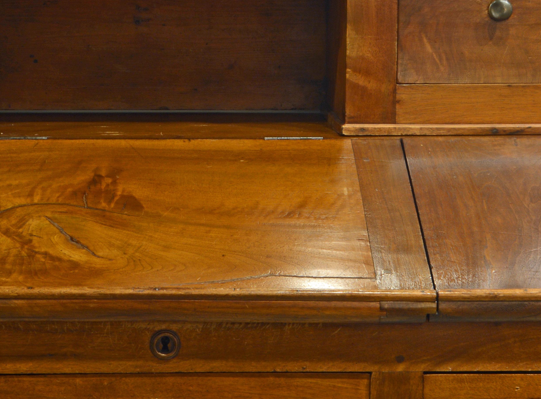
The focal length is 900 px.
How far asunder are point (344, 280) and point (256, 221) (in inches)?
5.2

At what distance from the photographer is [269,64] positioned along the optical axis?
1502 mm

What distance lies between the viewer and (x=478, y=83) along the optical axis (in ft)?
4.28

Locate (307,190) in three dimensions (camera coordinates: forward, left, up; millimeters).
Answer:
(1196, -47, 13)

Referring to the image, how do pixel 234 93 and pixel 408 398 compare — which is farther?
pixel 234 93

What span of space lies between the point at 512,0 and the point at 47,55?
28.2 inches

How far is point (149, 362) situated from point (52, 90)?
0.56m

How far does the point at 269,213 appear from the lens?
116cm

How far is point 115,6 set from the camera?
1.45 metres

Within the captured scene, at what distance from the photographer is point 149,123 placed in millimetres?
1369

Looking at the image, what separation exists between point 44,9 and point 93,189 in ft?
1.43

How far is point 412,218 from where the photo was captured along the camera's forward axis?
3.90ft

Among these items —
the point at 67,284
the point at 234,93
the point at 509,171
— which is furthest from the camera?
the point at 234,93

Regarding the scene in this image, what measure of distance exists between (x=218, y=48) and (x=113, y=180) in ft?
1.34

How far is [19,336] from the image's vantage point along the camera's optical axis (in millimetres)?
1071

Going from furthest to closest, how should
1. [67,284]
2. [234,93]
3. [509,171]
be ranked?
[234,93], [509,171], [67,284]

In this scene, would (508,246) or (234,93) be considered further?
(234,93)

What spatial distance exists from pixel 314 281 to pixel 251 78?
51 cm

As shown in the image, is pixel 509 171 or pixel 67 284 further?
pixel 509 171

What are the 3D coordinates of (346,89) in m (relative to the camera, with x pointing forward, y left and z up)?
(1.28, -0.10, 0.16)

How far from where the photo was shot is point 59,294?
3.41 feet

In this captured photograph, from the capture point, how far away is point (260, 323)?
1.10m

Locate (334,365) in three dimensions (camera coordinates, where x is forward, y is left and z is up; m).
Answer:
(1.13, -0.07, -0.20)
